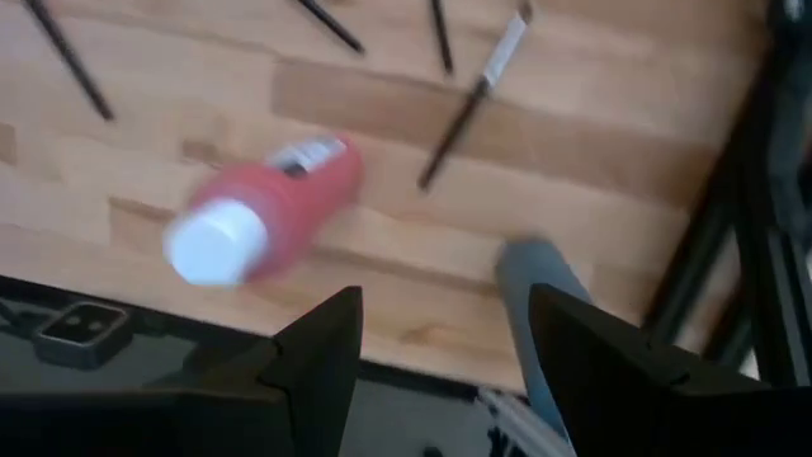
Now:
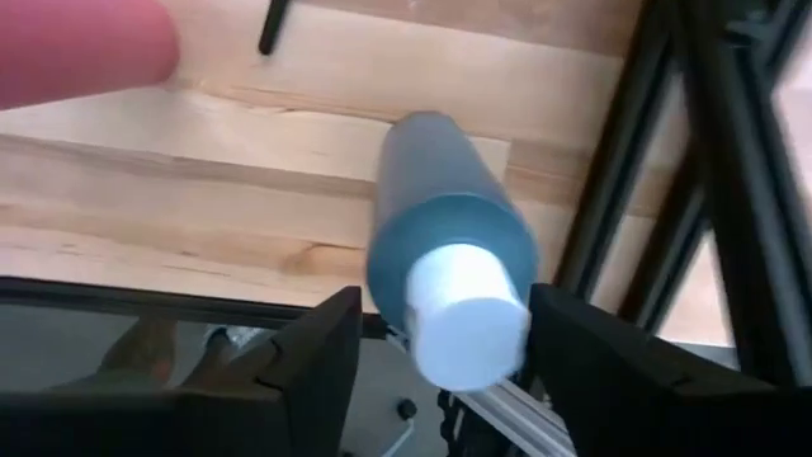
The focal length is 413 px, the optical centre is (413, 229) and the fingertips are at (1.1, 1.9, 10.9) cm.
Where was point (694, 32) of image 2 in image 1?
[749, 218]
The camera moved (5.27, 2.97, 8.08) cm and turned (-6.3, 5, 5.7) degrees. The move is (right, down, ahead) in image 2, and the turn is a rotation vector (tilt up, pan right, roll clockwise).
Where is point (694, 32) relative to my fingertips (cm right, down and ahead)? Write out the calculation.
In image 1: (749, 218)
Lens distortion: small
Without the rotation = (749, 218) rotated by (6.3, -5, -5.7) degrees = (692, 144)
Disparity in y = 144 − 32 = 112 px
Pixels from centre = 144 − 229 = -85 px
Depth = (focal length × move down − pixels from centre × move ahead) ÷ disparity = (413 × 2.97 − (-85) × 8.08) ÷ 112 = (1226.61 − (-686.8)) ÷ 112 = 1913.41 ÷ 112 = 17.1 cm
Right of the camera ≈ 11.8 cm
Down from the camera ≈ -8.3 cm
From the fingertips = (right, down, depth) − fingertips = (11.8, -8.3, 17.1) − (1.1, 1.9, 10.9) = (10.7, -10.2, 6.2) cm
Between the fingers? no
